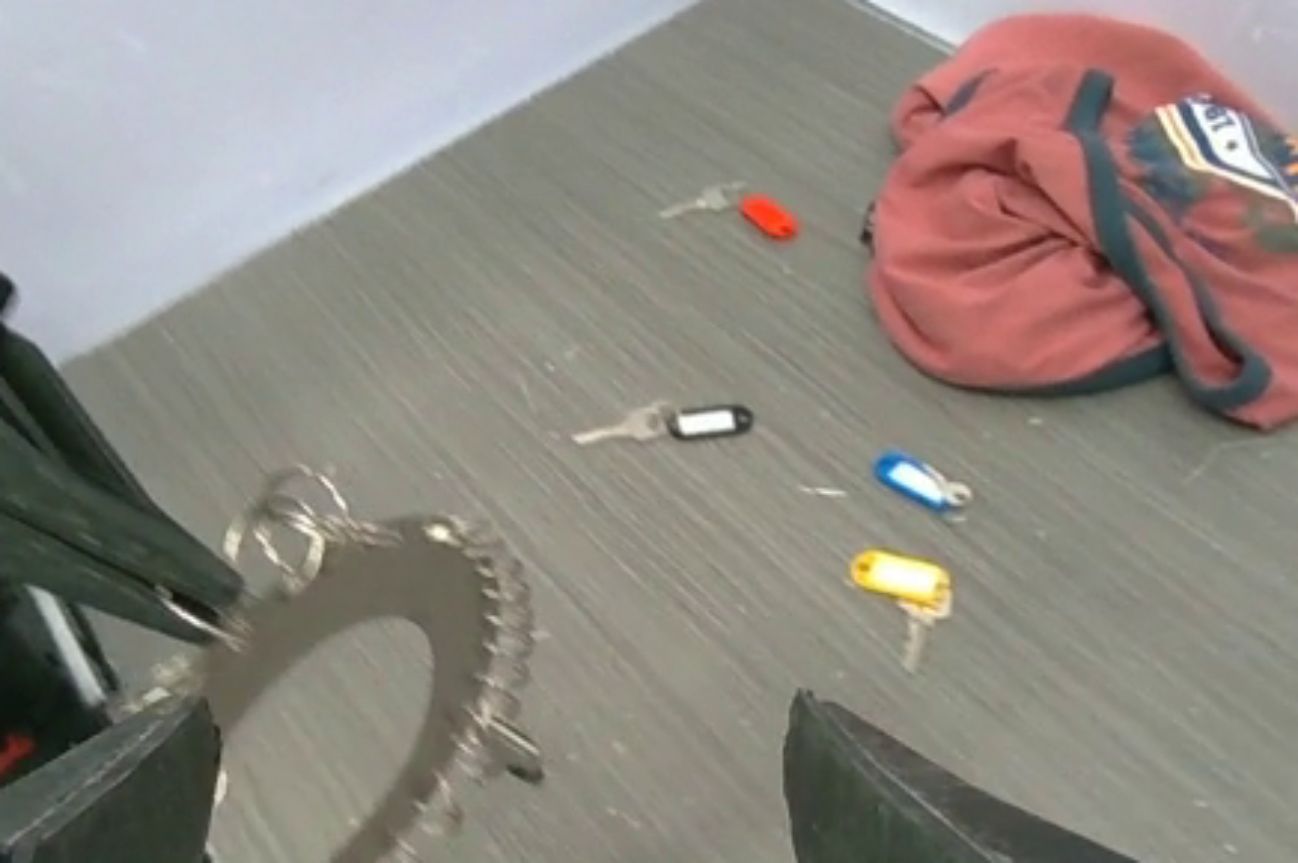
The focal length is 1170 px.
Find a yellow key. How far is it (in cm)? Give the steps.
Location: (909, 581)
Edge pixels: (853, 562), (947, 592)
Apparent size = √((947 - 853)² + (592 - 562)²) = 99 px
True size ≈ 4.8 cm
Depth = focal length · true size / apparent size = 1170 · 4.8 / 99 = 56.7 cm
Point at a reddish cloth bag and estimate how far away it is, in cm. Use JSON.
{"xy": [1097, 218], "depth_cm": 62.4}
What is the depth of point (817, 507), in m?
0.630
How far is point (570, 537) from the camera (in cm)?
64.9
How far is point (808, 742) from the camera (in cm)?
13.8
